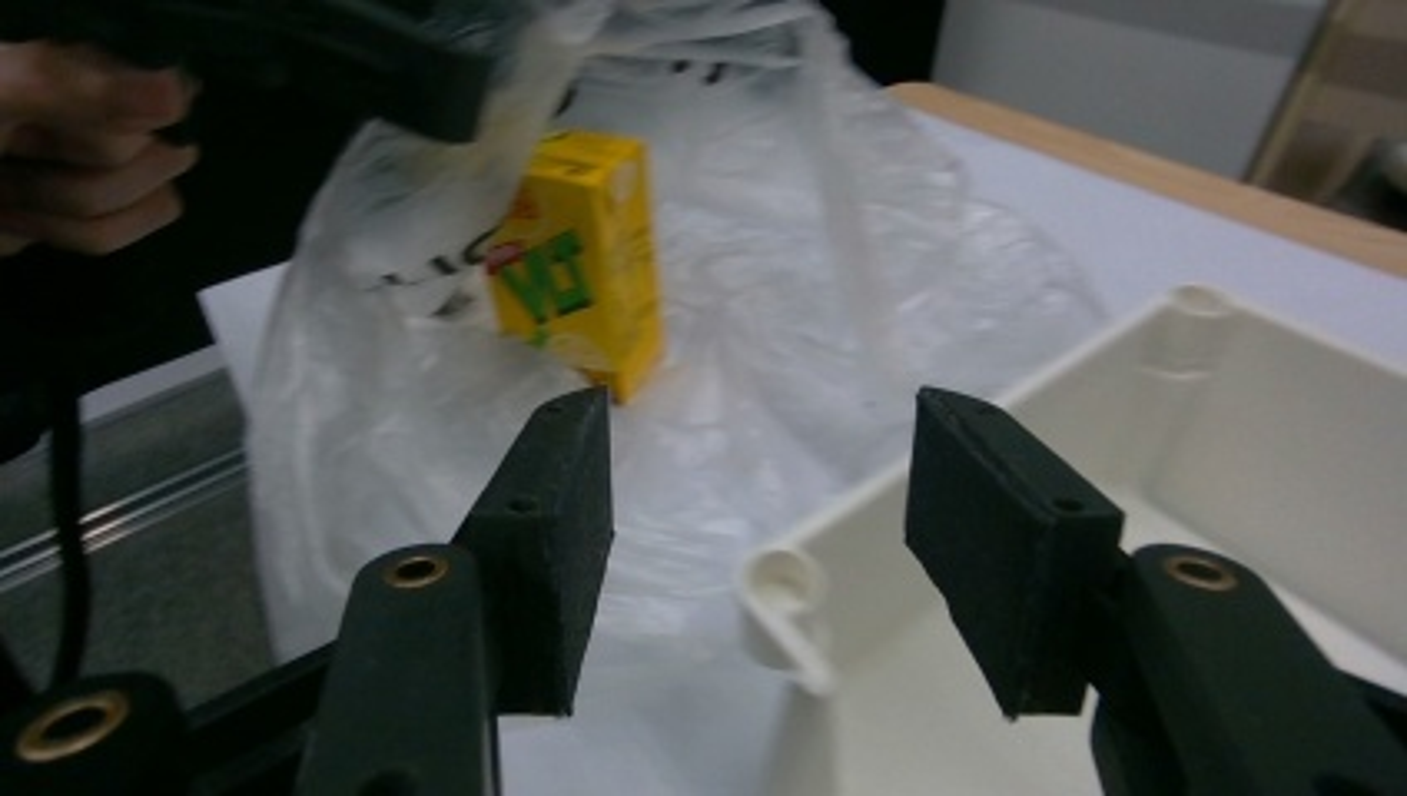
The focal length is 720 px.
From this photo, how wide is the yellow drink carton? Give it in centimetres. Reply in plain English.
The width of the yellow drink carton is 6.7 cm.

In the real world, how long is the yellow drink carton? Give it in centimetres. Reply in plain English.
The overall length of the yellow drink carton works out to 9.7 cm.

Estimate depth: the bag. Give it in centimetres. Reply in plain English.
The bag is at a depth of 35.0 cm.

